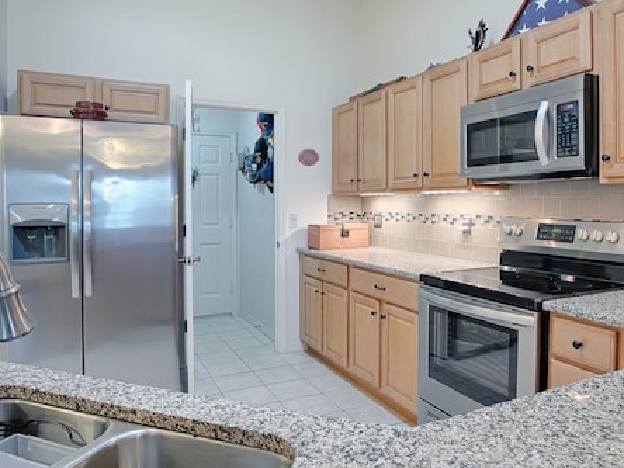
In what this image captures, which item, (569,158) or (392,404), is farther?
(392,404)

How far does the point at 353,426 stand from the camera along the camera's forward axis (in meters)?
0.74

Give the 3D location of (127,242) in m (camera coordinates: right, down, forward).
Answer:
(-1.06, 0.05, 2.85)

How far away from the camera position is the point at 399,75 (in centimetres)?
382

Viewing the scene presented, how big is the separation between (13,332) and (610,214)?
93.0 inches

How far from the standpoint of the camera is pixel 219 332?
16.0 ft

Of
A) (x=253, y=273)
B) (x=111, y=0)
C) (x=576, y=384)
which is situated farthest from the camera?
(x=253, y=273)

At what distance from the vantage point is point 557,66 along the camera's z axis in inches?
82.9

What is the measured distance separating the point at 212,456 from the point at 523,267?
2.17 metres

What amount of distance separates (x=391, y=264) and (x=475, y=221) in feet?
2.08

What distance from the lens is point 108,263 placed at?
282cm

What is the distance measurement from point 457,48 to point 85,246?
8.69 ft

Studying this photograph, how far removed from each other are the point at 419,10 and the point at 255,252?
281cm

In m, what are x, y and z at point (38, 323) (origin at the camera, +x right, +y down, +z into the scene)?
(-1.48, 0.49, 2.72)

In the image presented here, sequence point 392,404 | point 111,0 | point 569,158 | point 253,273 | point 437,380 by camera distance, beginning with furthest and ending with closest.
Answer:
point 253,273
point 111,0
point 392,404
point 437,380
point 569,158

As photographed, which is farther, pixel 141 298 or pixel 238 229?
pixel 238 229

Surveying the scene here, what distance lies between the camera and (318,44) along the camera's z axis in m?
4.18

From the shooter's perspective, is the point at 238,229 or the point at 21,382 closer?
the point at 21,382

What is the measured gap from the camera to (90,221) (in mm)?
2766

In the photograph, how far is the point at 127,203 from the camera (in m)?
2.85

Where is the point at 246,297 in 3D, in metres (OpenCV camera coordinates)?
(-0.72, 0.70, 5.40)

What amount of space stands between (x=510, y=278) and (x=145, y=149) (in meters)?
2.16

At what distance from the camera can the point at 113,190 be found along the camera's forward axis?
2824 mm
